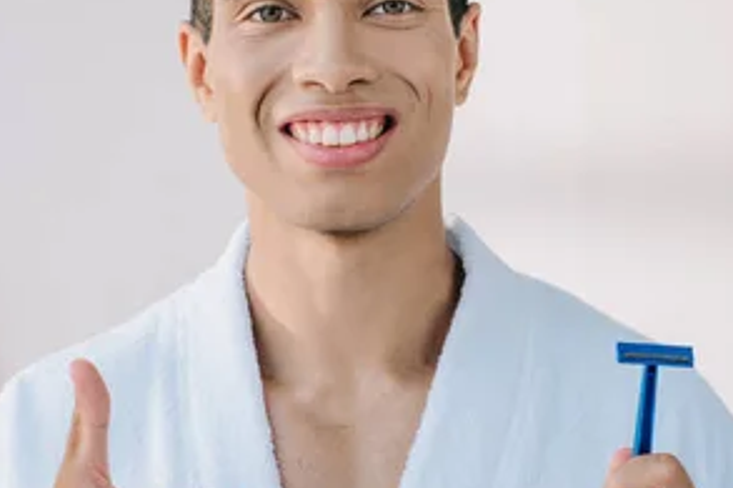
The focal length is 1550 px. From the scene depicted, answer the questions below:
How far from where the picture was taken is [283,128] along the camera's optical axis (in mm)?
1216

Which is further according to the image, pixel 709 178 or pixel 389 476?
pixel 709 178

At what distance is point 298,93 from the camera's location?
120cm

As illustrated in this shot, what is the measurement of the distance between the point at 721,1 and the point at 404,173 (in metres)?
1.74

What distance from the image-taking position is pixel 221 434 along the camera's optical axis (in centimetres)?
123

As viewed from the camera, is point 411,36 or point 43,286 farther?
point 43,286

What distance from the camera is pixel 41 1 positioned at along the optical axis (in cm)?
280

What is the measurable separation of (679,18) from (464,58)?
1529mm

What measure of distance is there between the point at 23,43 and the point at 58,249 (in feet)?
1.21

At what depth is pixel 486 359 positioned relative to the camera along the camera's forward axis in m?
1.26

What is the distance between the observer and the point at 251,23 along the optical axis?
4.05 feet

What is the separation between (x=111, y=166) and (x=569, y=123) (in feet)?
2.71

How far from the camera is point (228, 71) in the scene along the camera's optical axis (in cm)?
124

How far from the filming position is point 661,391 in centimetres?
126

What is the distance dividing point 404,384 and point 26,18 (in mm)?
1713

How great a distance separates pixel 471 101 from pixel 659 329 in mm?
534

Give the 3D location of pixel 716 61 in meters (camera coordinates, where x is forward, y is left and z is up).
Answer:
(2.80, -0.63, 0.33)

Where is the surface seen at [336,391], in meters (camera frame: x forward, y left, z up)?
(1.29, 0.03, -0.12)

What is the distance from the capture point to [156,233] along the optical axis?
280cm

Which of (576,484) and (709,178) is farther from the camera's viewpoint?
(709,178)

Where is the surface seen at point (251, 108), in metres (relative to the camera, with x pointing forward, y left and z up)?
(1.23, 0.09, 0.11)
